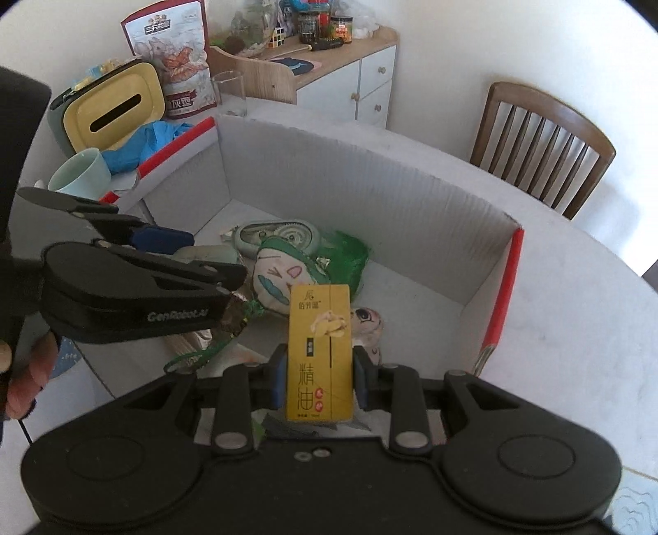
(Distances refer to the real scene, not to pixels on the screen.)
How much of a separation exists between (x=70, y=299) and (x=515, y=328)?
32.0cm

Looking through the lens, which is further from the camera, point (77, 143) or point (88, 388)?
point (77, 143)

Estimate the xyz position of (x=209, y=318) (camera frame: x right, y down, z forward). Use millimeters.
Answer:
(-52, 17, 134)

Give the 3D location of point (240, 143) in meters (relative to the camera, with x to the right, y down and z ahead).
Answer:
(-0.077, -0.131, 0.262)

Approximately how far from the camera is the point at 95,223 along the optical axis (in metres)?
0.139

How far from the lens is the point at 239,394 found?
7.8 cm

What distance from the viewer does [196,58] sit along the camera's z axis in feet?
1.262

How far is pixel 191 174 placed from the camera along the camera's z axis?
25.9 cm

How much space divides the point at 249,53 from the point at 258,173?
1.738ft

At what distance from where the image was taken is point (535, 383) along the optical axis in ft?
0.713

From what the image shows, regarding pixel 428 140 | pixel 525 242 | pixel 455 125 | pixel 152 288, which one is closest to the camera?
pixel 152 288

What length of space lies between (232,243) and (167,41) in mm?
403

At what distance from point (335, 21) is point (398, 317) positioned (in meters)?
0.836

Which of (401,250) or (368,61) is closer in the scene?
(401,250)

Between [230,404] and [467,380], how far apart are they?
0.224 ft

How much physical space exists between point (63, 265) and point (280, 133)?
0.202m

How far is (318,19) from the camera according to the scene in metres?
0.619

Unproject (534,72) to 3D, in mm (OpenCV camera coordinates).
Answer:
(648, -637, 596)

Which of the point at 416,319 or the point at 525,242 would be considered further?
the point at 525,242

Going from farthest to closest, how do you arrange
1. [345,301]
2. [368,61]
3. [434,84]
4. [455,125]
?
[455,125] > [434,84] > [368,61] > [345,301]

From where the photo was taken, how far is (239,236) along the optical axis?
28.3 centimetres

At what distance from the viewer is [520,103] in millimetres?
640

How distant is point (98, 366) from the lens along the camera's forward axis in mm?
221
